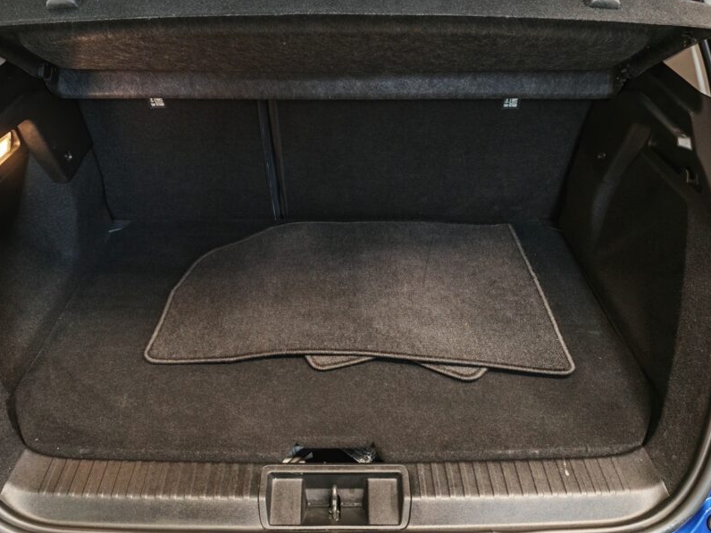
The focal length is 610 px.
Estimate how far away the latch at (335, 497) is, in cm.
82.8
